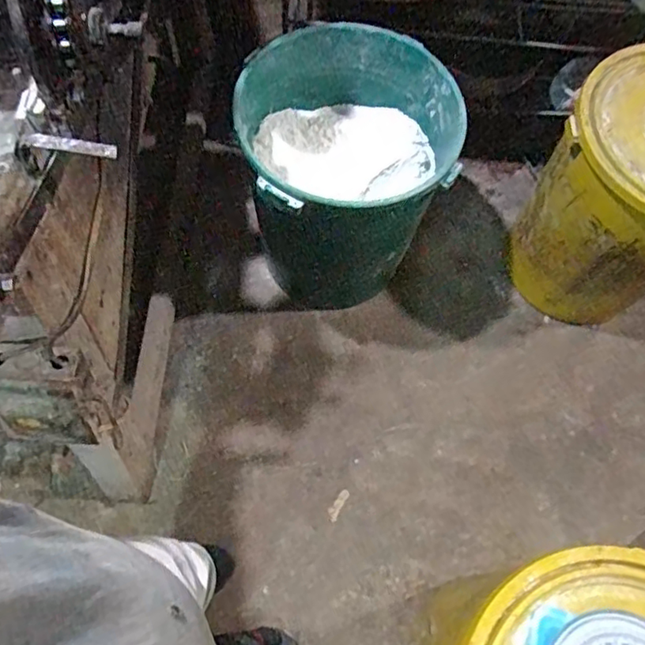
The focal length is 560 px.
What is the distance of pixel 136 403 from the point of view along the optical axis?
3.861ft

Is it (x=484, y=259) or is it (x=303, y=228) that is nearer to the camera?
(x=303, y=228)

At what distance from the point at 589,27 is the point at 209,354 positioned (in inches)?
48.73

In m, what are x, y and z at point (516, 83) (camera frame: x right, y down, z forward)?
(0.521, -0.642, 1.512)

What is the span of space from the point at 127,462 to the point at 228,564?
1.094 feet

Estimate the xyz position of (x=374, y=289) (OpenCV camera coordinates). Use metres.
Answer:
(0.139, -0.088, 1.515)

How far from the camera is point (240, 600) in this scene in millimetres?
1236

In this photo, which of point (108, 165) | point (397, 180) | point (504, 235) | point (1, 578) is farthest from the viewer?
point (504, 235)

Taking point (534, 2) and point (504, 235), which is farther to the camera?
point (504, 235)

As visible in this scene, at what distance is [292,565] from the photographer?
1.272 metres

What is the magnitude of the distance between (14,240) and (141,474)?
2.462 ft

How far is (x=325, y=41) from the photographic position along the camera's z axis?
117.5 cm

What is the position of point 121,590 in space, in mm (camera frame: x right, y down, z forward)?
(-114, 152, 319)

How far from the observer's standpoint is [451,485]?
4.398 feet

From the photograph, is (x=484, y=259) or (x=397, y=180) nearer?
(x=397, y=180)

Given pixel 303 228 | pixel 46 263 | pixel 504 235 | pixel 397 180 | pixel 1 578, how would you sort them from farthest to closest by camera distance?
1. pixel 504 235
2. pixel 303 228
3. pixel 397 180
4. pixel 46 263
5. pixel 1 578

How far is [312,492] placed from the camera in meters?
1.342

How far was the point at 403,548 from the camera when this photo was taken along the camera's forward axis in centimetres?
129.1

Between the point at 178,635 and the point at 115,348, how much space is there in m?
0.738

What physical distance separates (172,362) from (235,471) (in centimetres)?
32.0

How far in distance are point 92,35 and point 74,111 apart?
133mm

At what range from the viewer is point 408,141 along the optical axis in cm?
125.1

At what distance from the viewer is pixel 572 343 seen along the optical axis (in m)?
1.526
